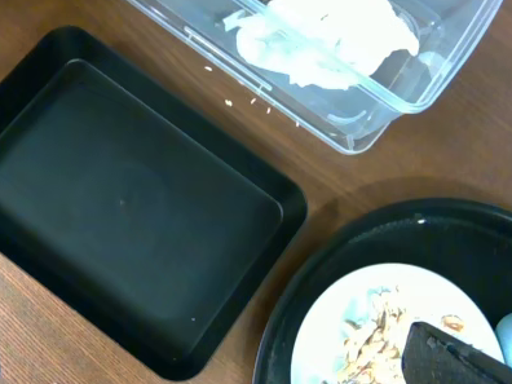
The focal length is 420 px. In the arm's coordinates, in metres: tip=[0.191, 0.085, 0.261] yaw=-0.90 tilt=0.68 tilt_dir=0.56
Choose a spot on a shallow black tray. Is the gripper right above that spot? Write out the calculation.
Shallow black tray: pixel (144, 216)
Going straight down, the gripper lands at: (173, 307)
Error right in the picture: about -0.027 m
Error up in the picture: about 0.078 m
Picture right, in the arm's axes = (cos(yaw), sin(yaw)) = (cos(-0.90), sin(-0.90)) = (0.622, -0.783)
Picture up, in the arm's axes = (-sin(yaw), cos(yaw)) = (0.783, 0.622)
Move = error right * picture right + error up * picture up = -0.027 * (0.622, -0.783) + 0.078 * (0.783, 0.622) = (0.044, 0.070) m
Target = tip + move = (0.191, 0.085) + (0.044, 0.070) = (0.235, 0.155) m
Length of the move = sqrt(0.044^2 + 0.070^2) = 0.083 m
Lined up (within 0.02 m)? 0.083 >= 0.02, so no
